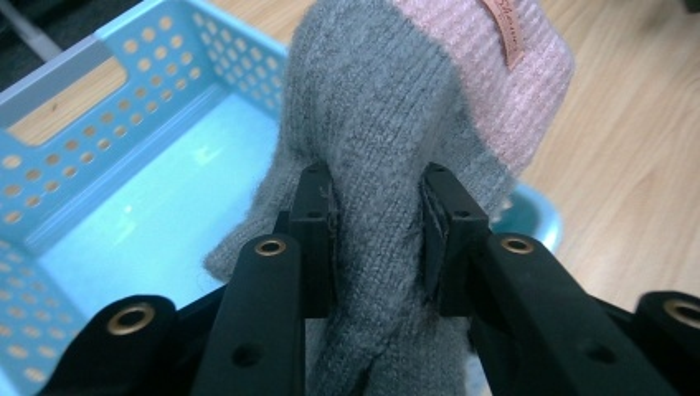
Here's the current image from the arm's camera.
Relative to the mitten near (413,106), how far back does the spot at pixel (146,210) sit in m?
0.165

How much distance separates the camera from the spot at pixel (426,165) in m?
0.102

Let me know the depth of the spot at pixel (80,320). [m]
0.217

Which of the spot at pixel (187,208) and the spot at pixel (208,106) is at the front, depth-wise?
spot at pixel (187,208)

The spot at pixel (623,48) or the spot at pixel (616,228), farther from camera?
spot at pixel (623,48)

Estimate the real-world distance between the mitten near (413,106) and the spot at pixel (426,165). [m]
0.018

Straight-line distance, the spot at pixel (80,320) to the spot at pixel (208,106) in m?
0.179

